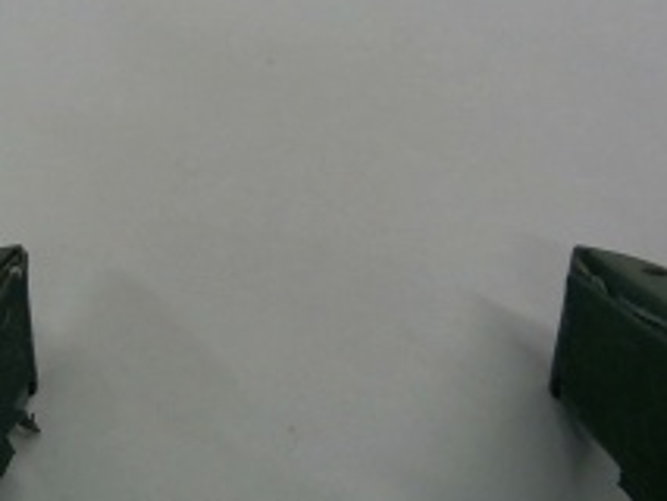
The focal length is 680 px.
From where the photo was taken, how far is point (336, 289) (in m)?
0.111

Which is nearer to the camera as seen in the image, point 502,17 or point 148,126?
point 148,126

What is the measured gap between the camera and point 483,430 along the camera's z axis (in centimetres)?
10.3

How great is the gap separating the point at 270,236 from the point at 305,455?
0.036 meters

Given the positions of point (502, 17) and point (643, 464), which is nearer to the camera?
point (643, 464)

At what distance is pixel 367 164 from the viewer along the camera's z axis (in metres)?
0.123

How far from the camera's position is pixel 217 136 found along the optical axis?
123mm

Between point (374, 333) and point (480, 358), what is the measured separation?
1.7cm

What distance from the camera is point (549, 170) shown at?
0.128 meters

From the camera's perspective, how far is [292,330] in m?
0.106

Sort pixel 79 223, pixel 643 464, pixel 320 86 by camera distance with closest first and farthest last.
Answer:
pixel 643 464 < pixel 79 223 < pixel 320 86

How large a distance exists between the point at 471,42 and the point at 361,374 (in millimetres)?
75

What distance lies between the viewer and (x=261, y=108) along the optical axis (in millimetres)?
127

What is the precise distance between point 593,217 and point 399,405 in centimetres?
5.0

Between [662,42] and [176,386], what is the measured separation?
4.73 inches

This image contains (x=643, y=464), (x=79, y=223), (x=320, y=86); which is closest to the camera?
(x=643, y=464)

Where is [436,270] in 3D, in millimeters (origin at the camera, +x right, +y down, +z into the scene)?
(16, 3, 115)

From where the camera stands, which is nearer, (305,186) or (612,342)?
(612,342)

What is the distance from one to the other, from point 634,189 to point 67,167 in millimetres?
101

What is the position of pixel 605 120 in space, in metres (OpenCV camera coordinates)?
(0.050, -0.024, 0.136)

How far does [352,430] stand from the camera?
0.100m

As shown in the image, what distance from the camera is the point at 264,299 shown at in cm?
10.8

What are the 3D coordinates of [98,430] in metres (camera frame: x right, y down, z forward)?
(-0.034, 0.026, 0.095)
